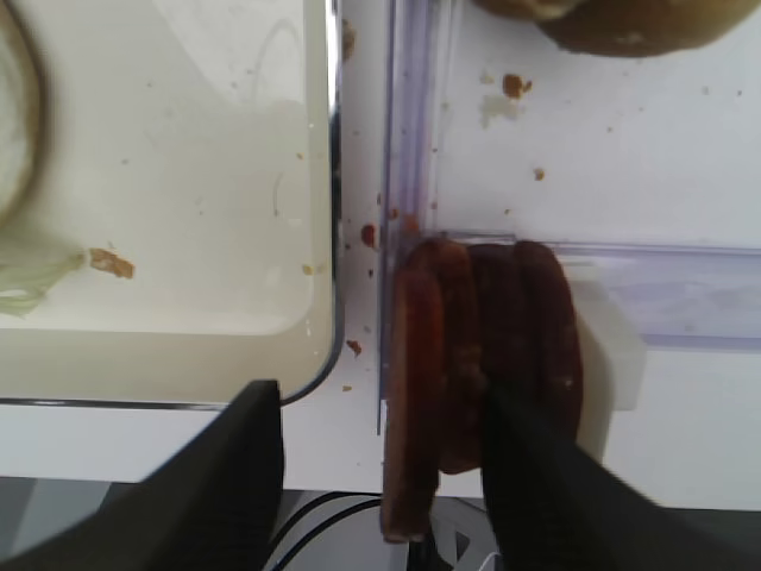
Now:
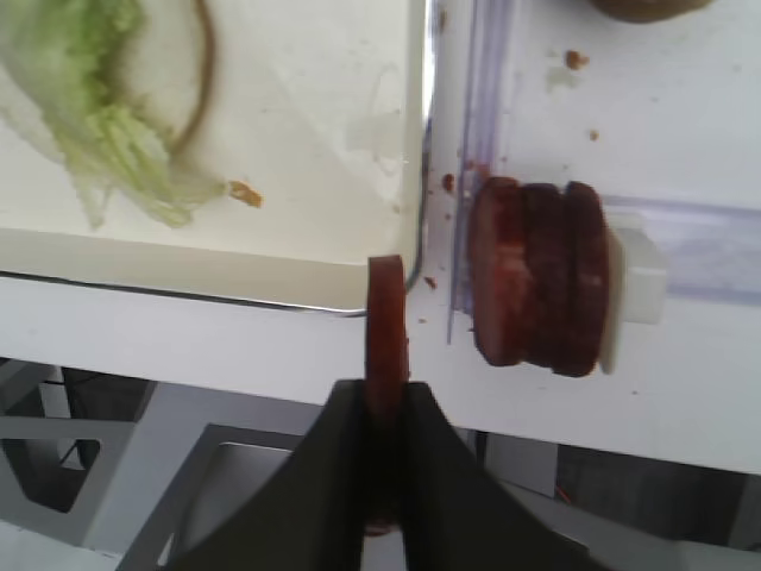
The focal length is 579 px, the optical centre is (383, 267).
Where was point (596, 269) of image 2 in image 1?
[567, 367]
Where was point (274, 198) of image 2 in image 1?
[147, 268]
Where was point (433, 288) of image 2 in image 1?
[357, 353]
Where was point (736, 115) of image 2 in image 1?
[701, 145]
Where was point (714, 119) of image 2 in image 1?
[675, 150]
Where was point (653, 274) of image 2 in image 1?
[627, 358]
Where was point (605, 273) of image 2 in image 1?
[579, 371]
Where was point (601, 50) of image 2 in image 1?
[544, 75]
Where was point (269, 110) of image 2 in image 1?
[129, 159]
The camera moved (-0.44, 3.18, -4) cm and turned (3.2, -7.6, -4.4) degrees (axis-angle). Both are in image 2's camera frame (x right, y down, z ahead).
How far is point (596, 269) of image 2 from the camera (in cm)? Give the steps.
In image 1: (567, 367)
Lens distortion: small
Without the rotation = (567, 367) rotated by (-3.2, 7.6, 4.4) degrees = (648, 425)
Shift in y = 425 − 269 = 156 px
Pixels from centre = 425 − 267 = 158 px
Depth = (focal length × move down − pixels from centre × move ahead) ÷ shift = (579 × 3.18 − 158 × (-4)) ÷ 156 = (1841.22 − (-632)) ÷ 156 = 2473.22 ÷ 156 = 15.9 cm
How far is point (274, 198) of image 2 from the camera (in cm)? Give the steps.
In image 1: (147, 268)
Lens distortion: small
Without the rotation = (147, 268) rotated by (-3.2, 7.6, 4.4) degrees = (232, 285)
Shift in y = 285 − 198 = 87 px
Pixels from centre = 285 − 267 = 18 px
Depth = (focal length × move down − pixels from centre × move ahead) ÷ shift = (579 × 3.18 − 18 × (-4)) ÷ 87 = (1841.22 − (-72)) ÷ 87 = 1913.22 ÷ 87 = 22.0 cm
